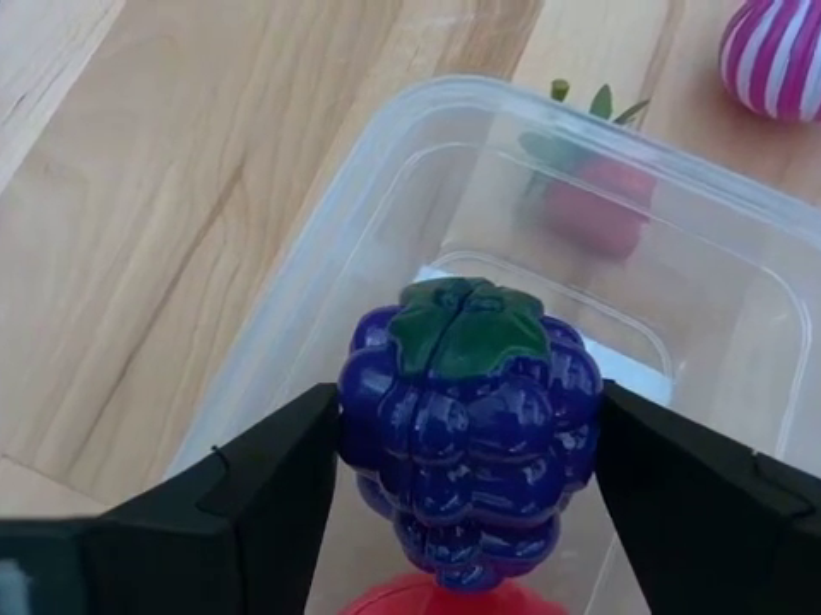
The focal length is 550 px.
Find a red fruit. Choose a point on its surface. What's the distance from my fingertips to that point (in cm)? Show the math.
Where the fingertips would meet: pixel (463, 403), depth ~ 10.9 cm
Red fruit: pixel (589, 216), depth ~ 16.5 cm
Forward = object depth - fingertip depth = 16.5 - 10.9 = 5.6 cm
Right of the fingertips ~ 4.3 cm
Down from the fingertips ~ -4.6 cm
Total distance = sqrt(forward**2 + right**2 + down**2) = sqrt(5.6**2 + 4.3**2 + (-4.6)**2) = 8.4 cm
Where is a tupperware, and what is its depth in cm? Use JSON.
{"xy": [734, 316], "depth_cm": 17.0}
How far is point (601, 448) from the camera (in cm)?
9.6
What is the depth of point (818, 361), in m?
0.17
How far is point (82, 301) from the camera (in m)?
0.17
